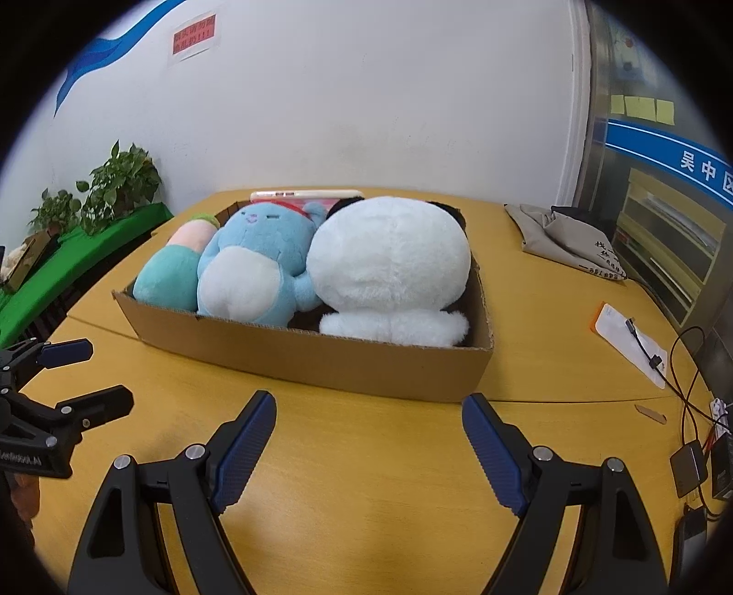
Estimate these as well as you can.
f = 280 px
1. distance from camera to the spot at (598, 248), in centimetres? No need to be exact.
52
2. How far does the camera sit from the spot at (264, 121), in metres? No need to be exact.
0.76
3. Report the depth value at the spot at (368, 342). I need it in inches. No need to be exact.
9
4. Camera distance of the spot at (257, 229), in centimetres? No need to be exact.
27
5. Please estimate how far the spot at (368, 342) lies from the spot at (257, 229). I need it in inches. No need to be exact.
7
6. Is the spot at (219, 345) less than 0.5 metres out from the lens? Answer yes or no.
yes
